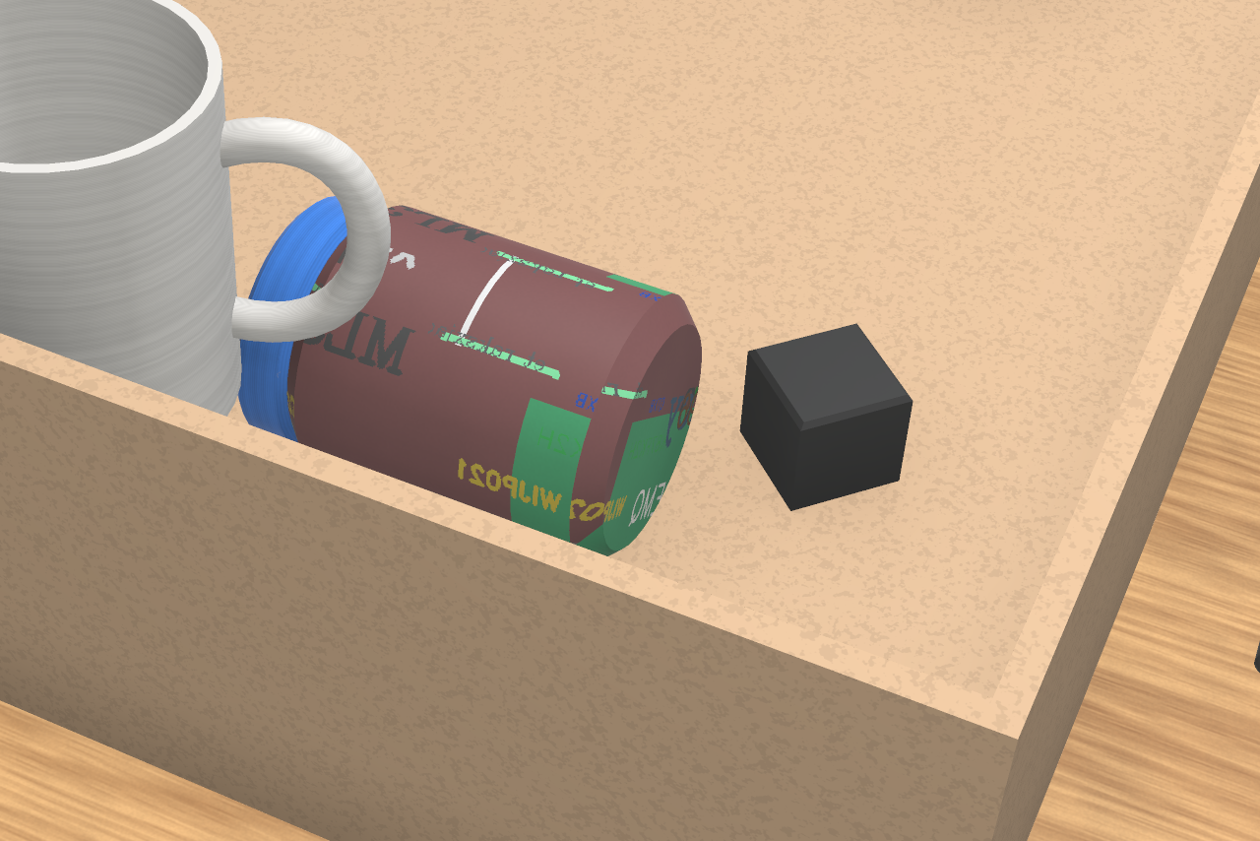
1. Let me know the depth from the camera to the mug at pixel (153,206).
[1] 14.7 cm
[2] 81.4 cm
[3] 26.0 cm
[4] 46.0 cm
[4] 46.0 cm
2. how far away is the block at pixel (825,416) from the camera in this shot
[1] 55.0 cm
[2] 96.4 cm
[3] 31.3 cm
[1] 55.0 cm
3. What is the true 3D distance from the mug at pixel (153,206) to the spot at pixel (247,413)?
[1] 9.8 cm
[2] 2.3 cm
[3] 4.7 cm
[1] 9.8 cm
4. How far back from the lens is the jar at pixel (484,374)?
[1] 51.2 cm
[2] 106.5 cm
[1] 51.2 cm
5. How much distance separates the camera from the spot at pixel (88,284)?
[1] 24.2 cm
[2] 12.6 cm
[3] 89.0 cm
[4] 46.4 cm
[4] 46.4 cm
